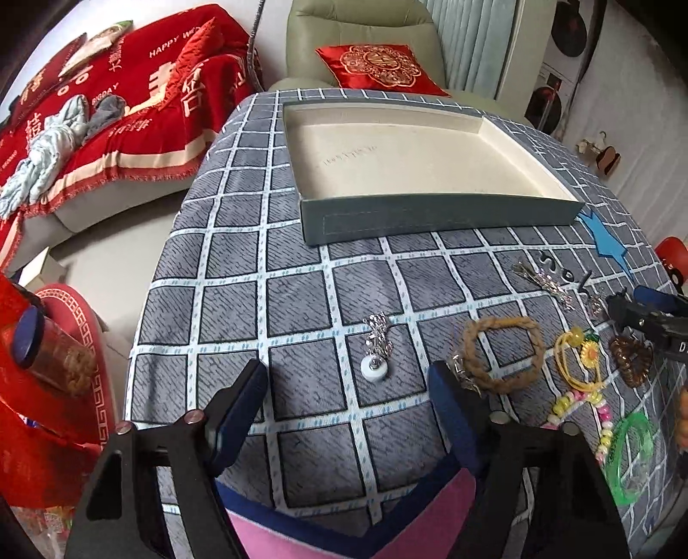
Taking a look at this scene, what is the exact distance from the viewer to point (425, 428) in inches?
4.23

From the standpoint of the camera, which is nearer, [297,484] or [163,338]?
[297,484]

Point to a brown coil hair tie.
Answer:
(632, 357)

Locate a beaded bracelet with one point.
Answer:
(580,408)

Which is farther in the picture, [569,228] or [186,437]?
[569,228]

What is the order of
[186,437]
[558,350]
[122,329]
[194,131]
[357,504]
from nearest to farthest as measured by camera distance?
[186,437]
[357,504]
[558,350]
[194,131]
[122,329]

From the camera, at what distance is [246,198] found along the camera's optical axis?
7.45 inches

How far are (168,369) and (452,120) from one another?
419 mm

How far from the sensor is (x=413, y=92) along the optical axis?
0.721m

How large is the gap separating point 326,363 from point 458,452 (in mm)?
74

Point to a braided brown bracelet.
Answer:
(501, 354)

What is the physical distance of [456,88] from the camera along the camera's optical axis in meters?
0.997

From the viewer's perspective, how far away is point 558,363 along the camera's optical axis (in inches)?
4.77

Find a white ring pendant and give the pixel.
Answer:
(376,348)

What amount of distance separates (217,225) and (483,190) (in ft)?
0.759

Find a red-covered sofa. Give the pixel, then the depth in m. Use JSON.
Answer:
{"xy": [158, 133], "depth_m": 0.599}

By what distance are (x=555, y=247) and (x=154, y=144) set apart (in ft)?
3.478

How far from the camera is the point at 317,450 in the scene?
10.2 cm

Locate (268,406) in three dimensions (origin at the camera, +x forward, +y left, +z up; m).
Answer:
(0.113, 0.037, -0.053)

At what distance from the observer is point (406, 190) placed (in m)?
0.199

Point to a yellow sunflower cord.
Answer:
(580, 357)

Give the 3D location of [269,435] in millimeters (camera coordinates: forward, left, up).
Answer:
(105, 35, -64)

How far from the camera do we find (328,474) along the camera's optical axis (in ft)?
0.313
